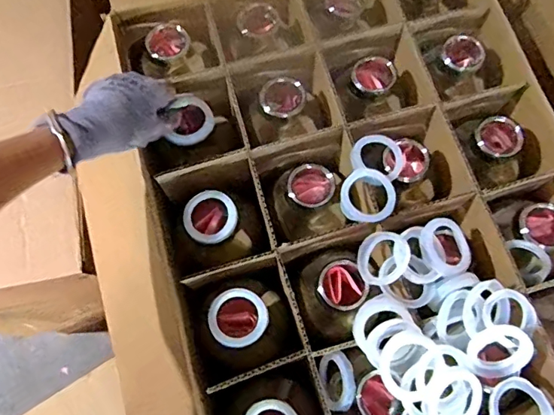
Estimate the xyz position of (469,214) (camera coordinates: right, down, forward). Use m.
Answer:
(0.219, 0.008, 0.546)

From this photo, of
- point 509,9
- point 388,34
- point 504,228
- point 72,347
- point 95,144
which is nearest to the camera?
point 95,144

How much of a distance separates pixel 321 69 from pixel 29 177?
1.204ft

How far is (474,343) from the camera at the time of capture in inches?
17.80

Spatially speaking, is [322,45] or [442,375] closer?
[442,375]

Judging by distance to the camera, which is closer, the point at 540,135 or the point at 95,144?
the point at 95,144

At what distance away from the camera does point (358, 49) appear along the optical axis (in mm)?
602

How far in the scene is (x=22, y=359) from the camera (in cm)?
138.9

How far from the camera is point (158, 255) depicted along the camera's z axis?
486mm

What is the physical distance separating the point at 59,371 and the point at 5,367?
0.520ft

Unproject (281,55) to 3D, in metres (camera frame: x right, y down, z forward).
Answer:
(0.006, -0.183, 0.577)

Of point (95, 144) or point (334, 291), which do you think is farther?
point (334, 291)

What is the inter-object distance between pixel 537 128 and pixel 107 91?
0.493m

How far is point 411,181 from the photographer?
53.5 cm

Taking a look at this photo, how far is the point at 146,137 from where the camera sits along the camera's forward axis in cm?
47.3

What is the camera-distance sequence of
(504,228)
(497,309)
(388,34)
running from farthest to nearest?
(388,34), (504,228), (497,309)

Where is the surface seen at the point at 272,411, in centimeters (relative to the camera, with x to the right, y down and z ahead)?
(-0.4, 19.4, 45.5)

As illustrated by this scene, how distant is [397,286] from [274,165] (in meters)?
0.203

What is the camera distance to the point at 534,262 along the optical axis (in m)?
0.540

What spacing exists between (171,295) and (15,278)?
1.138 ft

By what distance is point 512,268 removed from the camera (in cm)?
50.9

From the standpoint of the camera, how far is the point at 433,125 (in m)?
0.578

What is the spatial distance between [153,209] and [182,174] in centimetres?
6.1
